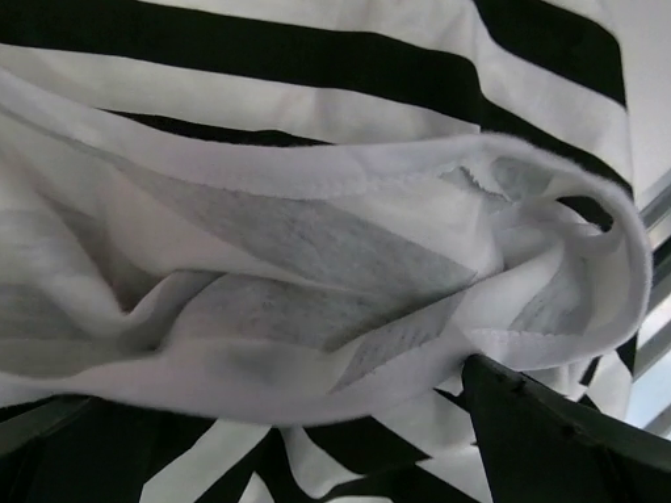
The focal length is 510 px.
remaining gripper advance to the black-and-white striped garment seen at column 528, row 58?

102mm along the approach axis.

